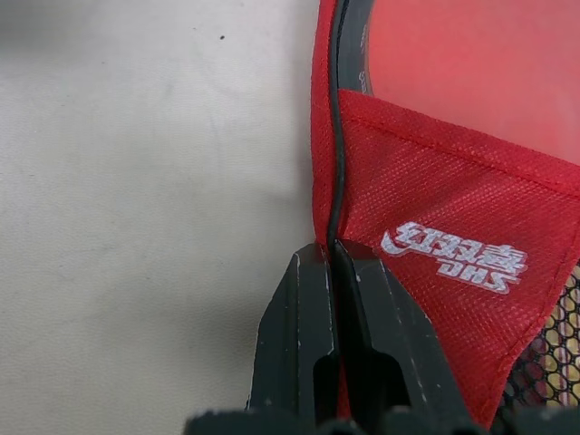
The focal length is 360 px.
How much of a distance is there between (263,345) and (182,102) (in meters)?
0.08

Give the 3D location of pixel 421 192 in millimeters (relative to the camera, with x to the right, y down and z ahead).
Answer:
(38, -7, 100)

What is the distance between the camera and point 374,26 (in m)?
0.11

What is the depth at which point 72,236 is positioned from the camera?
98 millimetres

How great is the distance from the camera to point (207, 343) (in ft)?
0.32

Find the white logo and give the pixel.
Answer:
(453, 254)

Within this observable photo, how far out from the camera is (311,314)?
0.219 feet

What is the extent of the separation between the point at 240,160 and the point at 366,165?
0.125 feet

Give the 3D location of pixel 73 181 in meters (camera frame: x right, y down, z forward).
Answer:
(-0.060, -0.010, 0.101)

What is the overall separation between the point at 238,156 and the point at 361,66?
0.05 meters

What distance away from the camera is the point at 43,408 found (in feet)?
0.28

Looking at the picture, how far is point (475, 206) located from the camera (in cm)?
9.8

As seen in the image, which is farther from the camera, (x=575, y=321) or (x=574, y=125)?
(x=574, y=125)

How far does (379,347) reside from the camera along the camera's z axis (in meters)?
0.06

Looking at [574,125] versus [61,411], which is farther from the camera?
[574,125]

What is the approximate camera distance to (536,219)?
0.10 meters

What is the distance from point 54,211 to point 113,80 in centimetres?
4.4
